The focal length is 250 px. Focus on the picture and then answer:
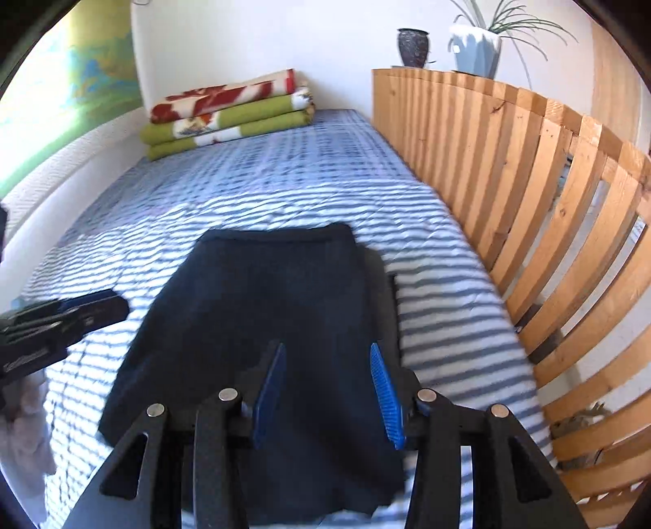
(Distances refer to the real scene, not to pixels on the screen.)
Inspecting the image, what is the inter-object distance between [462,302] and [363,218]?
0.225m

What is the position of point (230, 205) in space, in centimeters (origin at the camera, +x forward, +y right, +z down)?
(50.8, -20.2, -16.8)

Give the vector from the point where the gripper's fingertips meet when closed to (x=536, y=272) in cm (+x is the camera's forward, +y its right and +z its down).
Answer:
(9.0, 25.8, -4.8)

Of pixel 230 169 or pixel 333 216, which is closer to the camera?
pixel 333 216

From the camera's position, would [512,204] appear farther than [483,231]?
No

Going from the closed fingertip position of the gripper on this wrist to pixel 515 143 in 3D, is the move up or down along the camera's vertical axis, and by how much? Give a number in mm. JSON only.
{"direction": "up", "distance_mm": 215}

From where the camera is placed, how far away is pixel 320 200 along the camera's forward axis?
18.99 inches

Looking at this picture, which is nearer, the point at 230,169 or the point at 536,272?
the point at 536,272

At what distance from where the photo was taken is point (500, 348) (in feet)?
0.752

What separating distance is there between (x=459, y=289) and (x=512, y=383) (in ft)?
0.466

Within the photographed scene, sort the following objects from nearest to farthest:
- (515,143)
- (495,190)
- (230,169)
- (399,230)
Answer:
(515,143)
(495,190)
(399,230)
(230,169)

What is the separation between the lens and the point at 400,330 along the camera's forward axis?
0.269m

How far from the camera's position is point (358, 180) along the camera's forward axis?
1.737 ft

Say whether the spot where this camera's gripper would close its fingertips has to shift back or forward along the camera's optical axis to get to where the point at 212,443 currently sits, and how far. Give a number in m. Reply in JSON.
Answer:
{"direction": "back", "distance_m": 0.079}

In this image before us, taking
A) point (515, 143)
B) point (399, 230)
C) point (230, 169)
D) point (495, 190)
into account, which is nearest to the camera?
point (515, 143)

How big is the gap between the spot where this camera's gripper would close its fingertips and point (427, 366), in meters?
0.159

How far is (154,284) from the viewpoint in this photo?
0.363 meters

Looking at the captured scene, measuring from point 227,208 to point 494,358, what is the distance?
55.0cm

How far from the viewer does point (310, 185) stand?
542 millimetres

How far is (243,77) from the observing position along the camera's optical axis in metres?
1.117

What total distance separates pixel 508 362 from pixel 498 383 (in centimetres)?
3.0

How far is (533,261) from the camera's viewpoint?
0.222 m

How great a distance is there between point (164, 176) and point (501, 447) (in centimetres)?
109.8

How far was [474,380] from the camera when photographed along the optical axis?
0.697ft

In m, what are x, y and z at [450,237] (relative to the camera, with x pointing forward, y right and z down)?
(0.363, 0.209, -0.071)

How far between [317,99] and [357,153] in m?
0.975

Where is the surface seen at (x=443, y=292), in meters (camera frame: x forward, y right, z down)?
(0.295, 0.156, 0.014)
